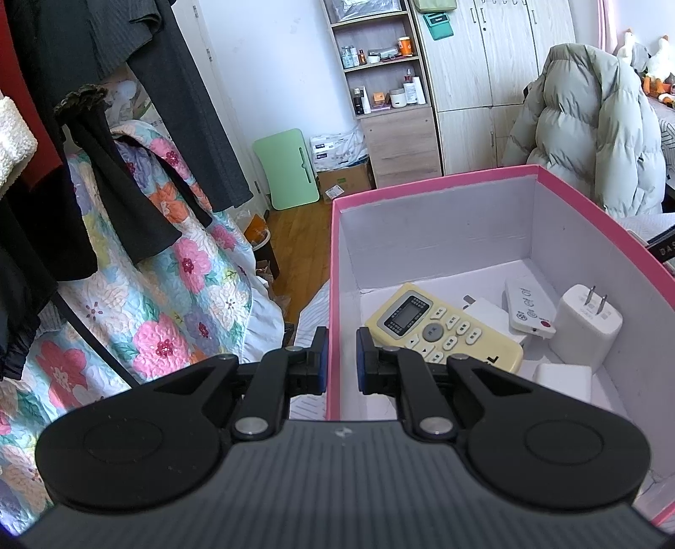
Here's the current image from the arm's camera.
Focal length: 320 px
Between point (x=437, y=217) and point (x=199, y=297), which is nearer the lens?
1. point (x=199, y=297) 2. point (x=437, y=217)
2.
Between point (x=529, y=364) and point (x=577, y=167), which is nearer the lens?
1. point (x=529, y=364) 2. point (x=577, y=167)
1.
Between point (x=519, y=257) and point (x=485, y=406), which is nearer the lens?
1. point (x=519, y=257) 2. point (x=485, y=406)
2.
